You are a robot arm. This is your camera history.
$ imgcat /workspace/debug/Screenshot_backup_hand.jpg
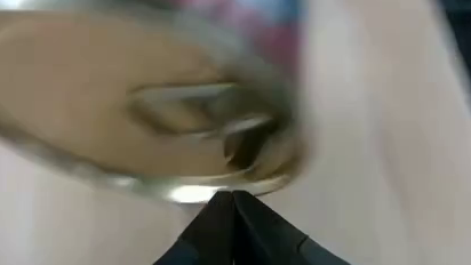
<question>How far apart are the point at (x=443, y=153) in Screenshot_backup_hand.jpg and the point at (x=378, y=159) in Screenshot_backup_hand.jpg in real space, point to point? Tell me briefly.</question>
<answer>Around 31 millimetres, point to point.</answer>
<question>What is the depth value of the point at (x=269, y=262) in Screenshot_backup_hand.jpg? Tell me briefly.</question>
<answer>Close to 66 millimetres.</answer>
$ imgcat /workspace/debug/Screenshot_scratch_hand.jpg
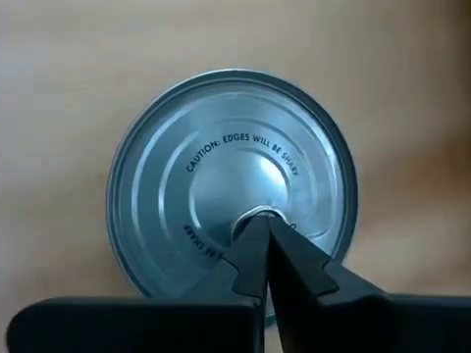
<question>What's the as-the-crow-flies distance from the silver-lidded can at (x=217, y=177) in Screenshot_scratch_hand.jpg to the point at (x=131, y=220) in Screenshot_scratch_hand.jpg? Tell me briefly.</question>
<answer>33 millimetres or so.</answer>
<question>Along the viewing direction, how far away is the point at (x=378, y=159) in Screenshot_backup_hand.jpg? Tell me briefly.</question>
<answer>Approximately 152 millimetres.</answer>
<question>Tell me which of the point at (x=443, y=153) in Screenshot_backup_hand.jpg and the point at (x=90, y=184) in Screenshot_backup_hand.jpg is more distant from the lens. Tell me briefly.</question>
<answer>It's the point at (x=443, y=153) in Screenshot_backup_hand.jpg.</answer>
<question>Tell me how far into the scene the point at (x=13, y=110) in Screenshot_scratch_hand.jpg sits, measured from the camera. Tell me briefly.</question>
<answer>That's 104 millimetres.</answer>
